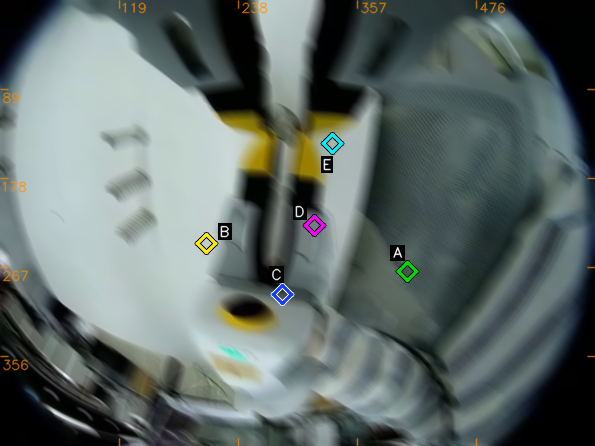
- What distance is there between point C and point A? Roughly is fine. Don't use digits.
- nineteen centimetres
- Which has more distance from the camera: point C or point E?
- point E
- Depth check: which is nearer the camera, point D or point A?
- point D
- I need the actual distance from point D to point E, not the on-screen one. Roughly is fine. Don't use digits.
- ten centimetres
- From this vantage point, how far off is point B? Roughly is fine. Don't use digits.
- twenty-four centimetres
